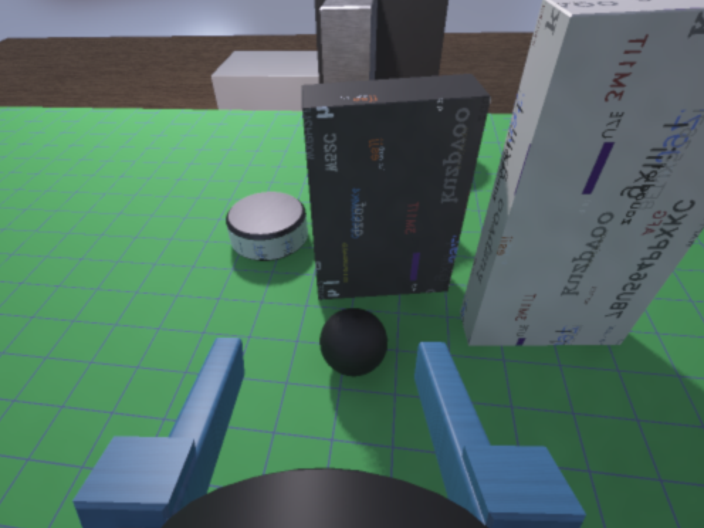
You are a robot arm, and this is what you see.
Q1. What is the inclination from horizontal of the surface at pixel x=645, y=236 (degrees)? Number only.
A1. 90

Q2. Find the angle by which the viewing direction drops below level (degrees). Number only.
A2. 41

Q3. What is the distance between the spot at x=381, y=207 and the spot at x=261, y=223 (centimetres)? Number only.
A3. 14.8

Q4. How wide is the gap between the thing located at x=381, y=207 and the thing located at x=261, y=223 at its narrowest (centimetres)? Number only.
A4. 3.4

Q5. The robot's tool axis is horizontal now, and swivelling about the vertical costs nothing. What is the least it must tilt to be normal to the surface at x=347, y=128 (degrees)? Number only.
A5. 0

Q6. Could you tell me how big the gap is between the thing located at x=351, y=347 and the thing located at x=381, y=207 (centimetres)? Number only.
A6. 4.7

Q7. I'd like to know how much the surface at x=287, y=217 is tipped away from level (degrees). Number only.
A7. 1

